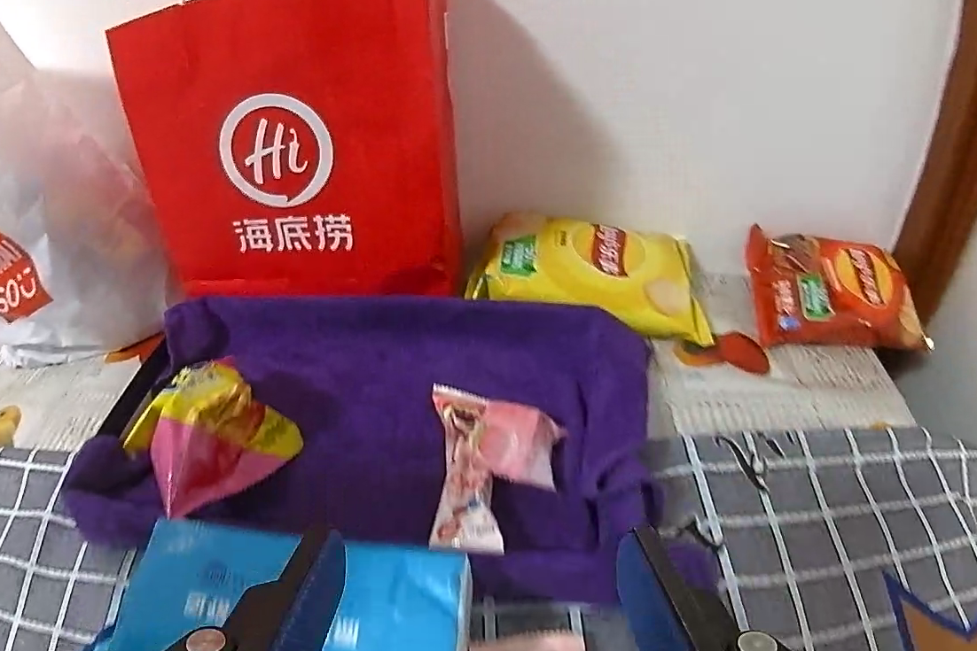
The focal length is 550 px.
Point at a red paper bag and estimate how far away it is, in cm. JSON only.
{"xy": [293, 147], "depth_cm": 31.3}
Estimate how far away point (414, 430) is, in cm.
33.8
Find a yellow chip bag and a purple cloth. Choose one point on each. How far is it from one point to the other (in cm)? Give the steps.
Yellow chip bag: pixel (595, 272), depth ≈ 40.2 cm
Purple cloth: pixel (381, 360), depth ≈ 38.3 cm
Gap across the image ≈ 17.2 cm
Depth gap = 40.2 − 38.3 = 1.9 cm
Distance = √(gap across the image² + depth gap²) = √(17.2² + 1.9²) = 17.3 cm
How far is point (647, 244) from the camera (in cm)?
42.5
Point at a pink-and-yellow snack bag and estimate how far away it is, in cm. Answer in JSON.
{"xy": [214, 432], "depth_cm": 27.4}
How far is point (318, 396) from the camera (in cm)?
36.2
